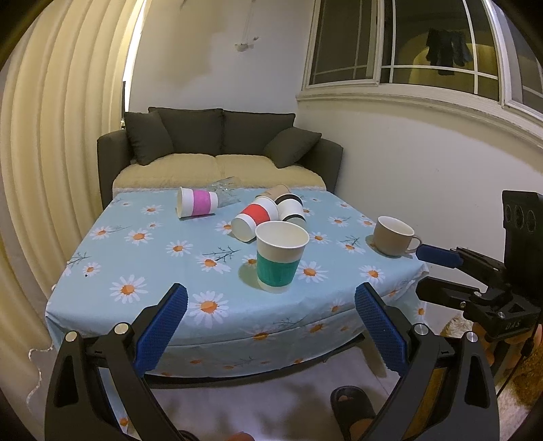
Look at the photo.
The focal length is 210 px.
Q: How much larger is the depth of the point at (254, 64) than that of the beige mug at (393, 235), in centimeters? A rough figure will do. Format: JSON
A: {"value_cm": 85}
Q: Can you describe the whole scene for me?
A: A table covered with a light blue daisy-patterned cloth stands in a room with several cups on it, some upright and some lying on their sides. Behind it is a dark sofa with tan seat cushions, with cream curtains on the left and a window on the right. Gripper fingers with blue tips reach in from the edges of the photo.
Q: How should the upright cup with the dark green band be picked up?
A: Grip its sides gently, keeping it upright.
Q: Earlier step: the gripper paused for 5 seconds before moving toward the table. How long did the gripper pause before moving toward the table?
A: 5 seconds
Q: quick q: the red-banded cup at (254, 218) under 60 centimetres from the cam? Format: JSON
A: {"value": true}
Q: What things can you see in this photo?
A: There are several cups, a flower-patterned tablecloth on a table, a sofa with cushions, curtains, a window and gripper fingers.
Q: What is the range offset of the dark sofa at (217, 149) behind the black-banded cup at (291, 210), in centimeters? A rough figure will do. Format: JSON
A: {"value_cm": 90}
